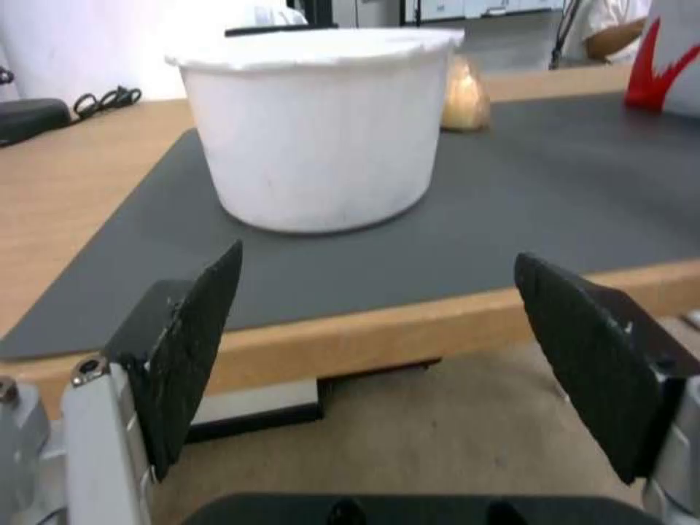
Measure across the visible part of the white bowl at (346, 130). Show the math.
True size ≈ 17.4 cm
Edges: (199, 133), (438, 129)
Size in the image = √((438 − 199)² + (133 − 129)²) = 239 px
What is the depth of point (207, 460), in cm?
105.4
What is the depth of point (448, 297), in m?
0.200
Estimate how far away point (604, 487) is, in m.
0.959
